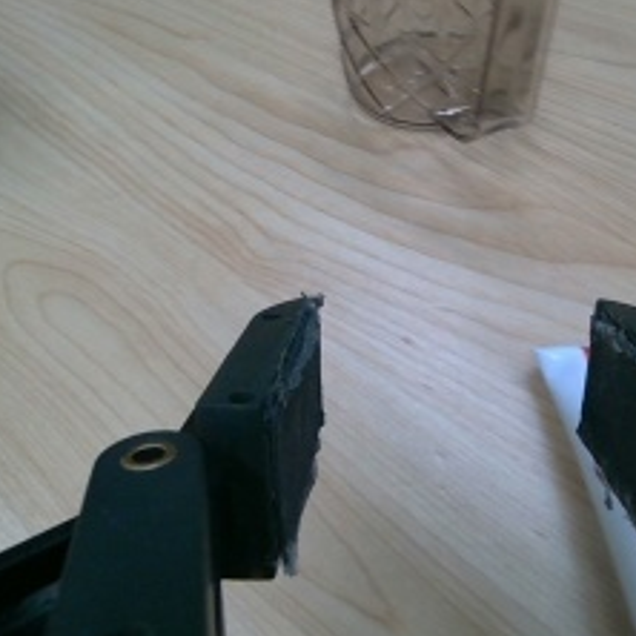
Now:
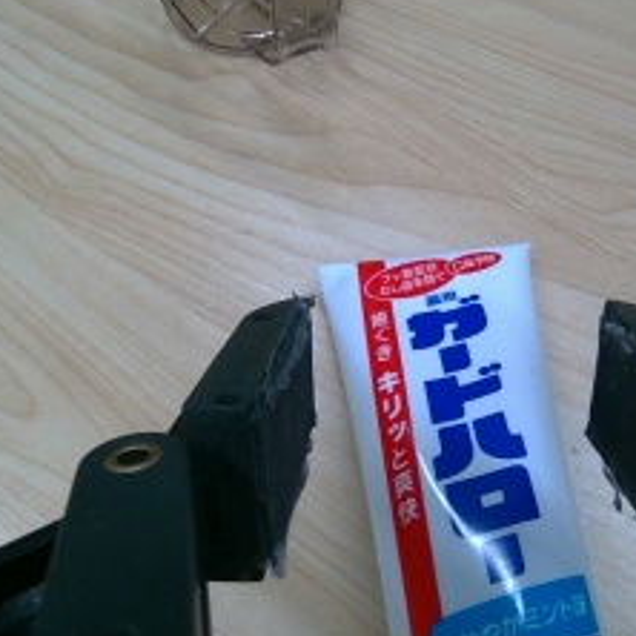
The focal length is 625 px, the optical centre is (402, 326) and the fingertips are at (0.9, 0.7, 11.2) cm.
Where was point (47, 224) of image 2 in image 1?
[250, 297]
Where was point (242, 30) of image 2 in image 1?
[431, 107]
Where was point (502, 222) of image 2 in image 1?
out of view
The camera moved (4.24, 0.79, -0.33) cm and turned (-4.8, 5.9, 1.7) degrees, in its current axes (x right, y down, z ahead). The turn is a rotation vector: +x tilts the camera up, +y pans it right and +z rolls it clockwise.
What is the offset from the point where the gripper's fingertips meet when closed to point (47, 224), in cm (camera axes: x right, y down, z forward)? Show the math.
Match in image 1: (250, 297)
Lens distortion: small
With the camera's turn undone = (250, 297) rotated by (4.8, -5.9, -1.7) degrees = (177, 248)
Disparity in x = 177 - 47 = 130 px
Pixels from centre = 177 - 402 = -225 px
Depth = (focal length · move right - pixels from centre · move ahead) / disparity = (625 · 4.24 - (-225) · (-0.33)) / 130 = (2650 - 74.25) / 130 = 2575.75 / 130 = 19.8 cm
Right of the camera ≈ -11.4 cm
Down from the camera ≈ -3.2 cm
Offset = (right, down, depth) - fingertips = (-11.4, -3.2, 19.8) - (0.9, 0.7, 11.2) = (-12.3, -3.9, 8.6) cm
Would the fingertips close on that exact spot? no
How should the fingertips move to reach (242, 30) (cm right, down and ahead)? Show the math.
Match in image 1: (431, 107)
Lens distortion: small
With the camera's turn undone = (431, 107) rotated by (4.8, -5.9, -1.7) degrees = (359, 46)
Disparity in x = 359 - 242 = 117 px
Pixels from centre = 359 - 402 = -43 px
Depth = (focal length · move right - pixels from centre · move ahead) / disparity = (625 · 4.24 - (-43) · (-0.33)) / 117 = (2650 - 14.19) / 117 = 2635.81 / 117 = 22.5 cm
Right of the camera = (x - centre x) · depth / focal length = (242 - 402) · 22.5 / 625 = -5.8 cm
Down from the camera = (y - centre y) · depth / focal length = (30 - 326) · 22.5 / 625 = -10.7 cm
Offset = (right, down, depth) - fingertips = (-5.8, -10.7, 22.5) - (0.9, 0.7, 11.2) = (-6.7, -11.4, 11.3) cm
Would the fingertips close on that exact spot? no
